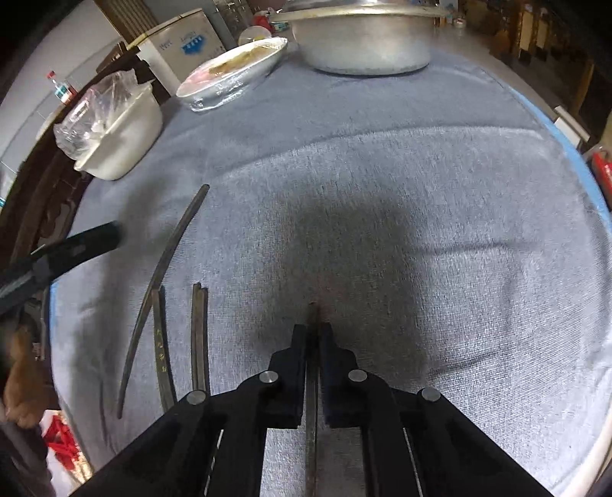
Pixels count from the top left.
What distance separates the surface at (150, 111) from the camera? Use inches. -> roughly 8.7 in
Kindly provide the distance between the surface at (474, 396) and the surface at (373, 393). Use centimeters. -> roughly 7.5 cm
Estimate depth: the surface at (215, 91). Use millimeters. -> roughly 214 mm
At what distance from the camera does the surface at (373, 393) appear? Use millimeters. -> roughly 62 mm
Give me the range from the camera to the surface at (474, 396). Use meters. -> roughly 0.086 m
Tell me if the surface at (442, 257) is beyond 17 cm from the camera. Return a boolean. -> false
